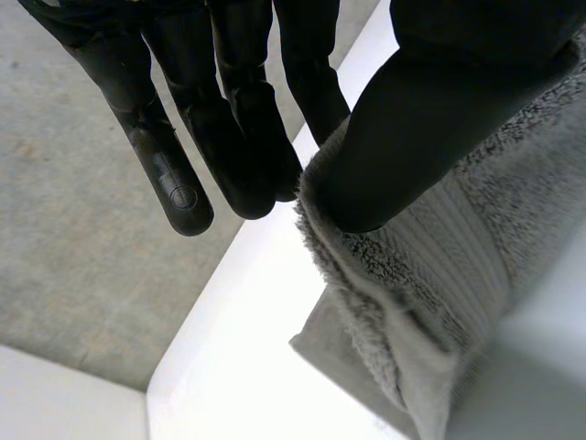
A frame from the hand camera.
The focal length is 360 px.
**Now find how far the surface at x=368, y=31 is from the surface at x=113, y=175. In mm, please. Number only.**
651

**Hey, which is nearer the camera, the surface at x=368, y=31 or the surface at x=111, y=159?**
surface at x=111, y=159

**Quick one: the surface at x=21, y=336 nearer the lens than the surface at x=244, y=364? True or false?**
false

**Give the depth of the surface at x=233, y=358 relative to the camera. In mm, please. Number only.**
550

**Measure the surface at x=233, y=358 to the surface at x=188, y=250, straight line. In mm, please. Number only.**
289

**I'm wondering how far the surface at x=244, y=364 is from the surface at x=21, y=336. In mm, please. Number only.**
447

